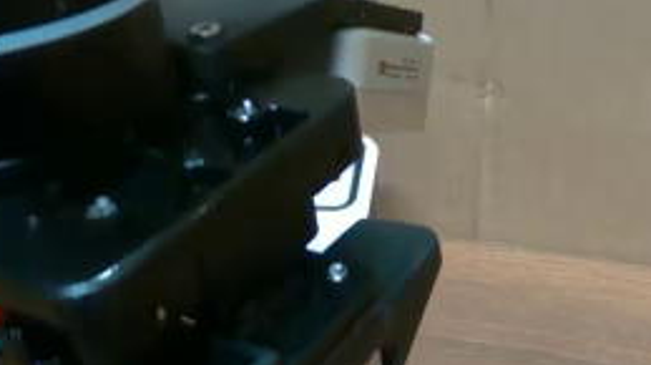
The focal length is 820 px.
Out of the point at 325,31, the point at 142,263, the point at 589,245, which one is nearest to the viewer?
the point at 142,263

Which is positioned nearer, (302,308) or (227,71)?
(302,308)

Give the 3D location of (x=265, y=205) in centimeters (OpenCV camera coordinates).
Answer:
(-0.9, 0.4, 12.5)

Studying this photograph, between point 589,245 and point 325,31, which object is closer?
point 325,31

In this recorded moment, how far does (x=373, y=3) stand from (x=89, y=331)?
112mm

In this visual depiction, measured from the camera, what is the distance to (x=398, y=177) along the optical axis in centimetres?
66.1

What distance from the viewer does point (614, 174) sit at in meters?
0.58

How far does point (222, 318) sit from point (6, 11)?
0.05 meters

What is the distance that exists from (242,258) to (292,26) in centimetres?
6.3

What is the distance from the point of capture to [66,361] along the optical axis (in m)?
0.11

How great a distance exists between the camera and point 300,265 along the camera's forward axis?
135 mm

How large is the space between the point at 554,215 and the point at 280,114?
51.5 cm

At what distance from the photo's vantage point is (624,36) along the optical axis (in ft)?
1.81

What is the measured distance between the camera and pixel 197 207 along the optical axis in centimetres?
11.5

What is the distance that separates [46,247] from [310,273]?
41 mm

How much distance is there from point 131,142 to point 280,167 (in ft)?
0.08

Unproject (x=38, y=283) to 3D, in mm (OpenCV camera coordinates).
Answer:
(-34, 12, 104)

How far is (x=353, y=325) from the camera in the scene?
0.412 feet

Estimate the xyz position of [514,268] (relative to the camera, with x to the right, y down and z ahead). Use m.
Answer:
(0.142, 0.064, 0.598)

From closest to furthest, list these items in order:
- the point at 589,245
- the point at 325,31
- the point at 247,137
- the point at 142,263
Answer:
the point at 142,263
the point at 247,137
the point at 325,31
the point at 589,245

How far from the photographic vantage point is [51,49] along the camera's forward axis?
0.387 ft

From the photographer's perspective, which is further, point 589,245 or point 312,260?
point 589,245

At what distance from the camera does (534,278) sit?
1.898 ft
